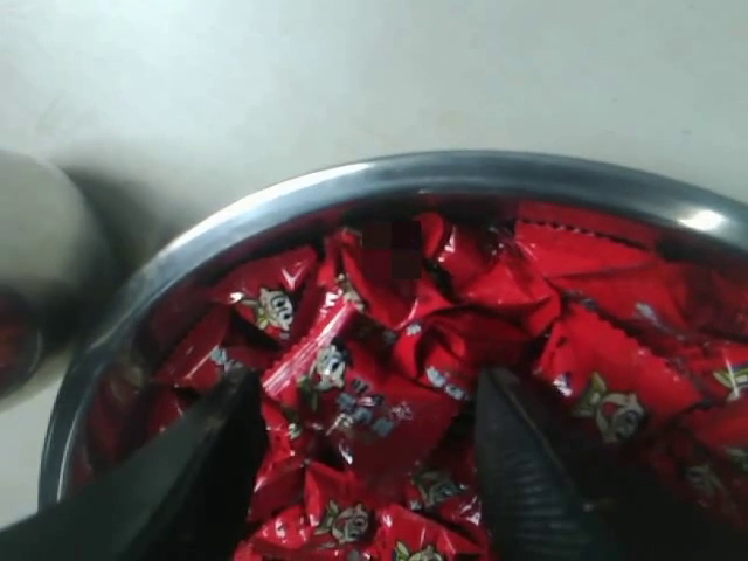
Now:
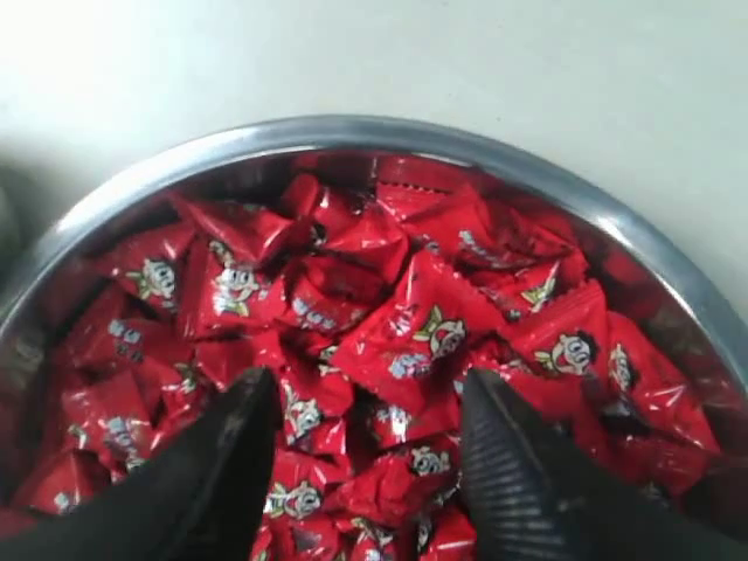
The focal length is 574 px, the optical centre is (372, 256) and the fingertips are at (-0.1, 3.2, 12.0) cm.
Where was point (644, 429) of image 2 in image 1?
out of view
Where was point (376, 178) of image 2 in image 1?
[517, 216]
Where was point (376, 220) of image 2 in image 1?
[516, 267]
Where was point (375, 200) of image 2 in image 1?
[513, 238]
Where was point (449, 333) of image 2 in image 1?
[620, 409]
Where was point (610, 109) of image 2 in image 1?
out of view
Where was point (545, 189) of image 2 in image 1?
out of view
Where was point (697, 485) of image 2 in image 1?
out of view
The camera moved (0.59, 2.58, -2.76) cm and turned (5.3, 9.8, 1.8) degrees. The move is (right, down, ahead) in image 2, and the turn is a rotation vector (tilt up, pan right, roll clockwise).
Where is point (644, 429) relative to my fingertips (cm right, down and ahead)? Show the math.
Same point in image 1: out of view, so can't triangulate
Depth by eye ≈ 15.7 cm
Right of the camera = (x − centre x) × depth ÷ focal length = (644 − 372) × 15.7 ÷ 574 = 7.4 cm
Down from the camera = (y − centre y) × depth ÷ focal length = (429 − 256) × 15.7 ÷ 574 = 4.7 cm
Offset = (right, down, depth) − fingertips = (7.4, 4.7, 15.7) − (-0.1, 3.2, 12.0) = (7.5, 1.5, 3.7) cm
Is that point where the fingertips would close? no
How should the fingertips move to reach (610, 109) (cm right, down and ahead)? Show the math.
Same point in image 1: out of view, so can't triangulate
Depth by eye ≈ 16.4 cm
Right of the camera = (x − centre x) × depth ÷ focal length = (610 − 372) × 16.4 ÷ 574 = 6.8 cm
Down from the camera = (y − centre y) × depth ÷ focal length = (109 − 256) × 16.4 ÷ 574 = -4.2 cm
Offset = (right, down, depth) − fingertips = (6.8, -4.2, 16.4) − (-0.1, 3.2, 12.0) = (6.9, -7.4, 4.4) cm
Is that point where the fingertips would close? no
